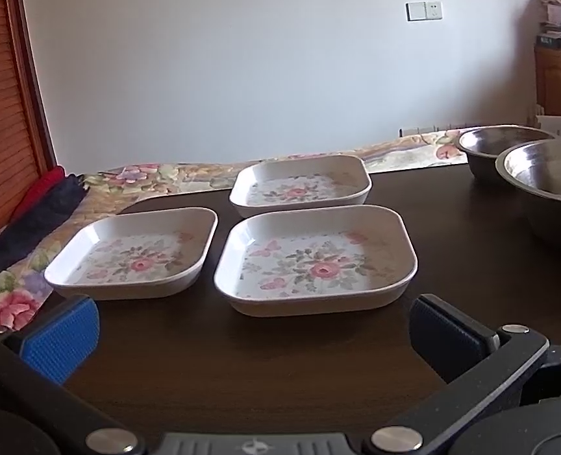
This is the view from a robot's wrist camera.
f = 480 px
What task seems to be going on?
The gripper seems to be about to handle or arrange the dishes on the table.
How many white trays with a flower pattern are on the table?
Three trays
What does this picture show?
A two-fingered gripper faces a dark table holding white trays with a pink flower pattern and shiny metal bowls, with a plain pale wall behind.
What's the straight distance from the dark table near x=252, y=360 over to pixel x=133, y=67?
2.08 m
